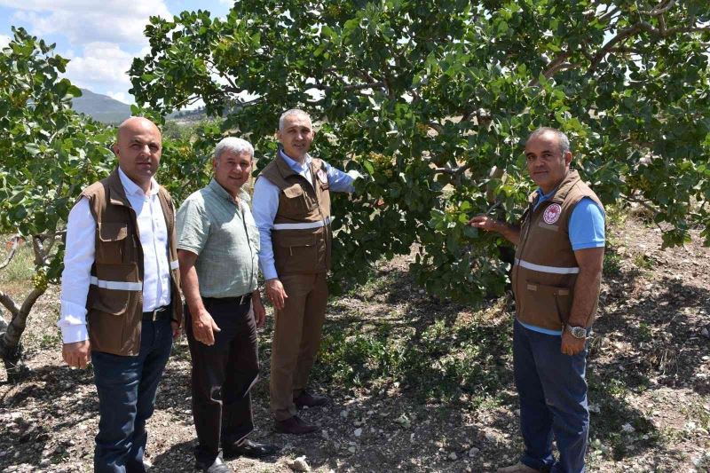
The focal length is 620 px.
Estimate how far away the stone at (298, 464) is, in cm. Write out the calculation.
Edge pixels: (289, 466), (310, 466)
Real span ≈ 12.0 cm
Span in pixels = 310 − 289 = 21 px
Depth = focal length × real span / span in pixels = 620 × 12.0 / 21 = 354.3 cm
